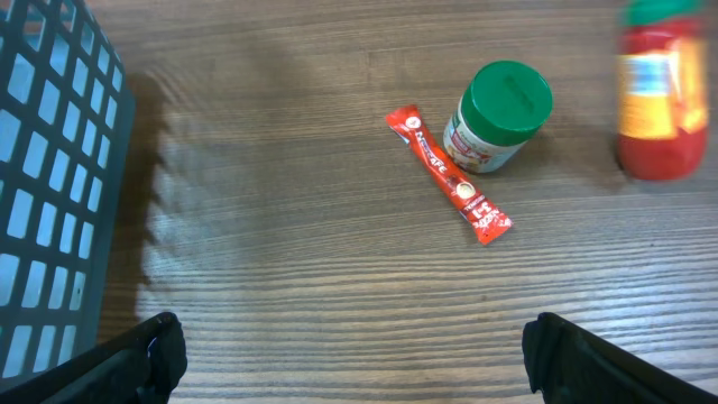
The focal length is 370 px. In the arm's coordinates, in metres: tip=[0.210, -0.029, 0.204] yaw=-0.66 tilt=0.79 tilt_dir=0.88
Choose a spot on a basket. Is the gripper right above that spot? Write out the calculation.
Basket: pixel (65, 95)
Where the gripper would land: (349, 330)
Gap right in the image ≈ -0.193 m
Gap up in the image ≈ 0.146 m
Image right, in the arm's axes = (cos(yaw), sin(yaw)) = (cos(-0.66), sin(-0.66)) = (0.790, -0.613)
Image up, in the arm's axes = (-sin(yaw), cos(yaw)) = (0.613, 0.790)
Move = gap right × image right + gap up × image up = -0.193 × (0.790, -0.613) + 0.146 × (0.613, 0.790) = (-0.063, 0.234) m
Goal = tip + move = (0.210, -0.029) + (-0.063, 0.234) = (0.147, 0.205) m
Length of the move = √((-0.063)² + 0.234²) = 0.242 m
Lined up (within 0.02 m)? 0.242 ≥ 0.02, so no
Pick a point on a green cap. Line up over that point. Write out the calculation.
Green cap: pixel (507, 101)
Where the gripper would land: (349, 330)
Gap right in the image ≈ 0.120 m
Gap up in the image ≈ 0.169 m
Image right, in the arm's axes = (cos(yaw), sin(yaw)) = (cos(-0.66), sin(-0.66)) = (0.790, -0.613)
Image up, in the arm's axes = (-sin(yaw), cos(yaw)) = (0.613, 0.790)
Move = gap right × image right + gap up × image up = 0.120 × (0.790, -0.613) + 0.169 × (0.613, 0.790) = (0.198, 0.060) m
Goal = tip + move = (0.210, -0.029) + (0.198, 0.060) = (0.408, 0.031) m
Length of the move = √(0.198² + 0.060²) = 0.207 m
Lined up already (within 0.02 m)? 0.207 ≥ 0.02, so no
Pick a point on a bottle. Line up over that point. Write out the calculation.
Bottle: pixel (662, 60)
Where the gripper would land: (349, 330)
Gap right in the image ≈ 0.246 m
Gap up in the image ≈ 0.205 m
Image right, in the arm's axes = (cos(yaw), sin(yaw)) = (cos(-0.66), sin(-0.66)) = (0.790, -0.613)
Image up, in the arm's axes = (-sin(yaw), cos(yaw)) = (0.613, 0.790)
Move = gap right × image right + gap up × image up = 0.246 × (0.790, -0.613) + 0.205 × (0.613, 0.790) = (0.320, 0.011) m
Goal = tip + move = (0.210, -0.029) + (0.320, 0.011) = (0.530, -0.018) m
Length of the move = √(0.320² + 0.011²) = 0.320 m
Lined up already (within 0.02 m)? 0.320 ≥ 0.02, so no
